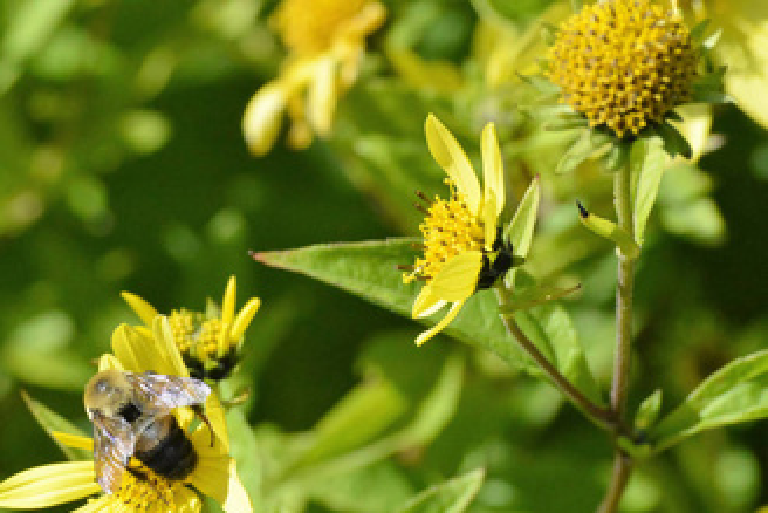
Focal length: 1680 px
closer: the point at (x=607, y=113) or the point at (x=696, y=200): point at (x=607, y=113)
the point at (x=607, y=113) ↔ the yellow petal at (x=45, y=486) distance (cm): 7.2
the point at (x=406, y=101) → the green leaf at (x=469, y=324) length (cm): 6.1
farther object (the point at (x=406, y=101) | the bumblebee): point at (x=406, y=101)
